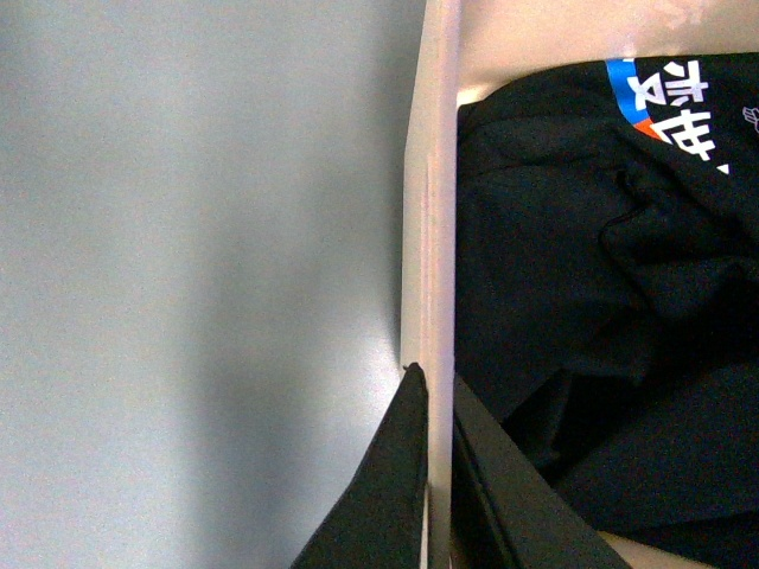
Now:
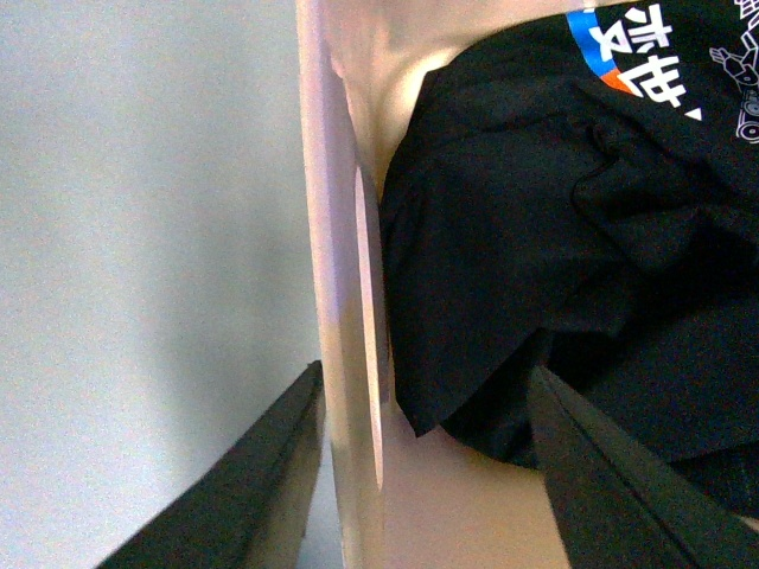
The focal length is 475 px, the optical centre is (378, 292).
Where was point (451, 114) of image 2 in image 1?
[489, 145]
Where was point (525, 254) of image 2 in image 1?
[551, 291]
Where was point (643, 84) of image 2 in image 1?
[674, 136]
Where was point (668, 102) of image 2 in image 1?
[698, 155]
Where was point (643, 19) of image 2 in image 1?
[681, 73]
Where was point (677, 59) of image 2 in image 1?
[709, 115]
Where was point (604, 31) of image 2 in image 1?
[641, 81]
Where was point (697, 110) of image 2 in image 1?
[726, 166]
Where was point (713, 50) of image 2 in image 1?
[746, 109]
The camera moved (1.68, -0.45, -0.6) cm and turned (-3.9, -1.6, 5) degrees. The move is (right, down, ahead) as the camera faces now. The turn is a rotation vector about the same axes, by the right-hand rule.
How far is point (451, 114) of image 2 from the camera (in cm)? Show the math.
In image 1: (489, 145)
Lens distortion: small
Without the rotation = (489, 145) rotated by (3.9, 1.6, -5) degrees = (491, 98)
Shift in x = 491 - 451 = 40 px
Pixels from centre = 491 - 378 = 113 px
Depth = (focal length * move right - pixels from centre * move ahead) / shift = (475 * 1.68 - 113 * (-0.6)) / 40 = (798 - (-67.8)) / 40 = 865.8 / 40 = 21.6 cm
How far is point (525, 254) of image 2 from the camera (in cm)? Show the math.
In image 1: (551, 291)
Lens distortion: small
Without the rotation = (551, 291) rotated by (3.9, 1.6, -5) degrees = (565, 243)
Shift in x = 565 - 525 = 40 px
Pixels from centre = 565 - 378 = 187 px
Depth = (focal length * move right - pixels from centre * move ahead) / shift = (475 * 1.68 - 187 * (-0.6)) / 40 = (798 - (-112.2)) / 40 = 910.2 / 40 = 22.8 cm
